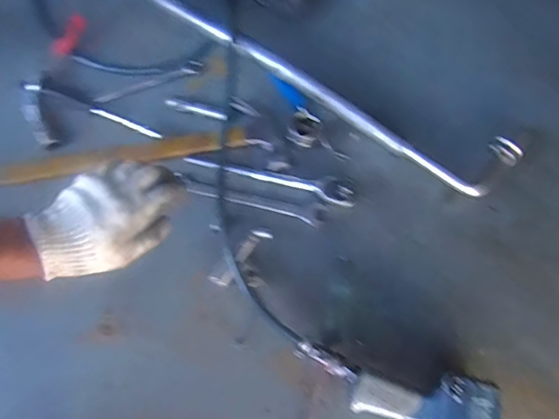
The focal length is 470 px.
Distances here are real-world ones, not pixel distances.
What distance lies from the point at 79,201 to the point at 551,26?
30.10 inches

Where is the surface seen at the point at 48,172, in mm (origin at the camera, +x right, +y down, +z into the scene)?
(-316, -51, 650)

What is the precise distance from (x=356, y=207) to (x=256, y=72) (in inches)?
9.84

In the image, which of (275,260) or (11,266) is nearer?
(11,266)

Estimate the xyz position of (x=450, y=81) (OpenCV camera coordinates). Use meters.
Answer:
(0.279, -0.210, 0.775)

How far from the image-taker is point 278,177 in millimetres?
674

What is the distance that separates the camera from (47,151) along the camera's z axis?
66.6 centimetres

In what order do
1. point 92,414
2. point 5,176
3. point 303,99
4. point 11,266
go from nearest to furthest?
point 11,266 < point 92,414 < point 5,176 < point 303,99

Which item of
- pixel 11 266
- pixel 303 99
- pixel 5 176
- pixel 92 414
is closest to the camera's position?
pixel 11 266

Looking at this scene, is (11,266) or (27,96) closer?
(11,266)

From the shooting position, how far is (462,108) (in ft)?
2.52

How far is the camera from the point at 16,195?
2.143 ft

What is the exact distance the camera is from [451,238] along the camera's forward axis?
0.69 meters

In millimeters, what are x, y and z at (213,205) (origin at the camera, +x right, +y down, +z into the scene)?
(-90, -5, 641)

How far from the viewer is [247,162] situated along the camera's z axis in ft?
2.20

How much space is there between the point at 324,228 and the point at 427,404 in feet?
0.82

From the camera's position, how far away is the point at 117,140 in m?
0.67

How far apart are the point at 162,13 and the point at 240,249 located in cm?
40.4

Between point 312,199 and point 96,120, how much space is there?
1.078 feet

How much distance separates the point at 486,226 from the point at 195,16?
21.79 inches

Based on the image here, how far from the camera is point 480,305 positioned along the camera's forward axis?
2.161 feet

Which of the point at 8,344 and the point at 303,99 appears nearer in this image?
the point at 8,344

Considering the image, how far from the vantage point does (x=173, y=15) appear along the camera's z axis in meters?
0.74
